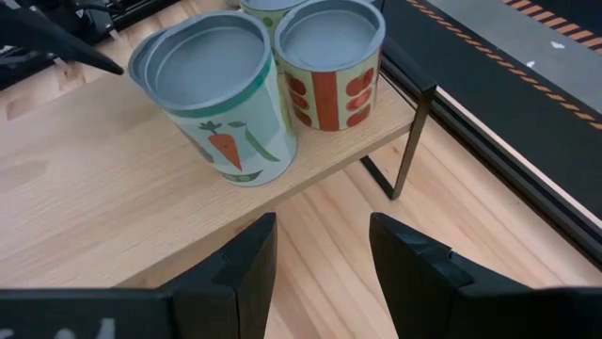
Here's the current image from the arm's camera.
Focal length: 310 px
To nest the tomato-printed can seen at (331, 61) onto the carrot-printed can seen at (221, 99), which horizontal direction must the tomato-printed can seen at (331, 61) move as the camera sees it: left or right?
Answer: left
If the arm adds an item to the left end of the row formed by the tomato-printed can seen at (331, 61) and the carrot-printed can seen at (221, 99), which one does it go next to, the tomato-printed can seen at (331, 61) or the carrot-printed can seen at (221, 99)?
Answer: the carrot-printed can
